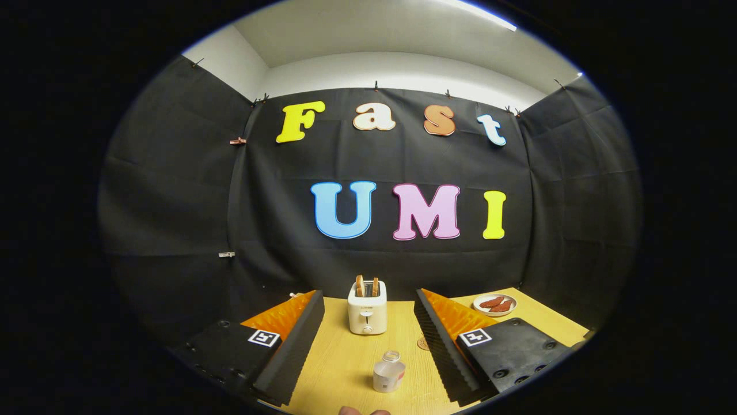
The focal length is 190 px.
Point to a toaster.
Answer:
(367, 308)

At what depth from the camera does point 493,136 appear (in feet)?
3.132

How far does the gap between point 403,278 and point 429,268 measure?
0.144 m

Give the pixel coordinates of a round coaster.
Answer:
(424, 343)

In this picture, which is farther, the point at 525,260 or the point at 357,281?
the point at 525,260

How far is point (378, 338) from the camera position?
0.464 m

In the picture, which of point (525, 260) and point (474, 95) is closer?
point (525, 260)

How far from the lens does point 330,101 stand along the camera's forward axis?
0.928m

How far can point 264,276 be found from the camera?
831mm

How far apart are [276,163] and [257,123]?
0.413 m

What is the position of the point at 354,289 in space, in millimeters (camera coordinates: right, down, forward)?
(-66, 291, 603)

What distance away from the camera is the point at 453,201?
90.2 centimetres

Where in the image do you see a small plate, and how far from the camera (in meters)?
(495,305), 0.589 meters

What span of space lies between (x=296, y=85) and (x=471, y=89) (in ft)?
4.426

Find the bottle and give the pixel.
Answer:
(388, 371)

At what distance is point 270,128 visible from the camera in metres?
0.893

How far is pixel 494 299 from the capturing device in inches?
25.30

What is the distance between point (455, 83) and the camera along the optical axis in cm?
101.2

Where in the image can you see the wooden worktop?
(339, 363)

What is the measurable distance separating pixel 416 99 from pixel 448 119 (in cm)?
25.1

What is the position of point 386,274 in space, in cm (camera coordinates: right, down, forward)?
(6.0, 32.3, 86.4)

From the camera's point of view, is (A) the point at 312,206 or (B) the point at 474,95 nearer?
(A) the point at 312,206
